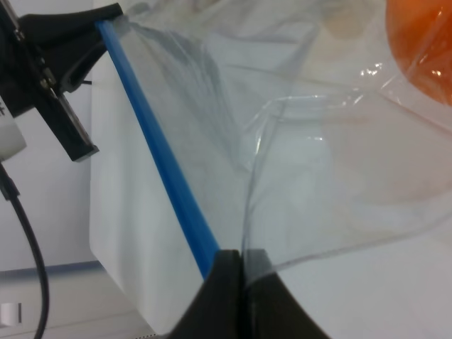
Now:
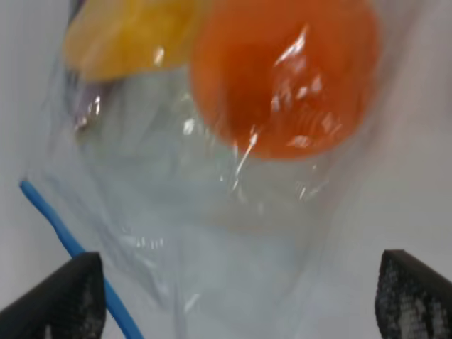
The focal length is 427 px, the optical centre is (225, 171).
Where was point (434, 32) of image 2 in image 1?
out of view
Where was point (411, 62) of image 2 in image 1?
out of view
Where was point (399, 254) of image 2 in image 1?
on the gripper
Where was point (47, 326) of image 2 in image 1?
on the gripper
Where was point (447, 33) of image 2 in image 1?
out of view
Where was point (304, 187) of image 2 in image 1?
out of view
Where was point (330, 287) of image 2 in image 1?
out of view
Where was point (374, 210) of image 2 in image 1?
out of view
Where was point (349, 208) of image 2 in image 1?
out of view
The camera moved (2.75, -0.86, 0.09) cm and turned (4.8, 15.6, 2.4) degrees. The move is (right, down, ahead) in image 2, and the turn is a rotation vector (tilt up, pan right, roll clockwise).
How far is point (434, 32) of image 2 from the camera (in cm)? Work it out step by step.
In image 1: out of view, so can't triangulate
Depth by eye ~ 18.3 cm
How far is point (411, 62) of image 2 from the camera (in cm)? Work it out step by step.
In image 1: out of view, so can't triangulate
Depth by eye ~ 19.0 cm
